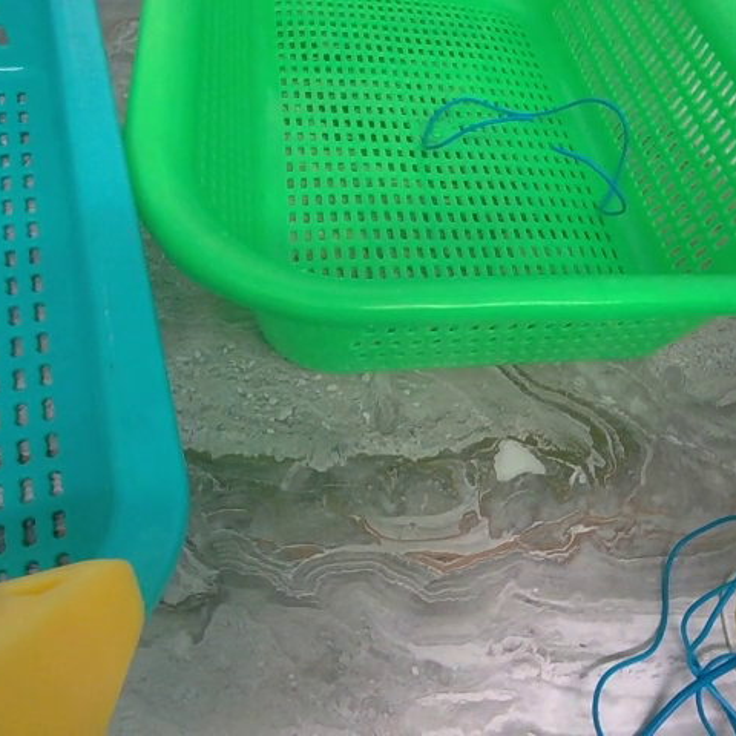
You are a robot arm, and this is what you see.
Does the green basket near <379, 252> appear on the left or right relative to the tool tip? -> left
how far left or right do the fingers have to go to be in line with the teal basket near <59, 459>
(Unit: centimetres) Roughly is fine. -> 13 cm left
How far past the fingertips, in the pointing direction, is the teal basket near <59, 459>, in centimetres? Roughly is fine. -> 11 cm
Robot, how far forward along the approach axis is the green basket near <379, 252> from your fingertips, in centimetres? Roughly is fine. -> 22 cm
